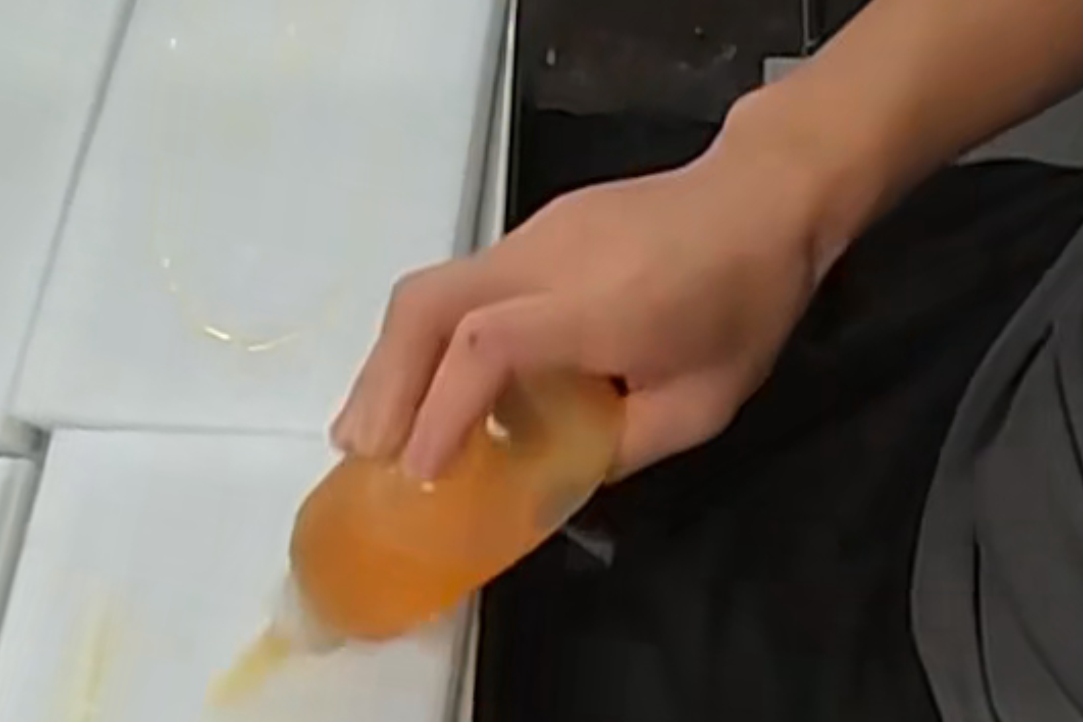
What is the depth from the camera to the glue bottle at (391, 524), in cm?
38.5
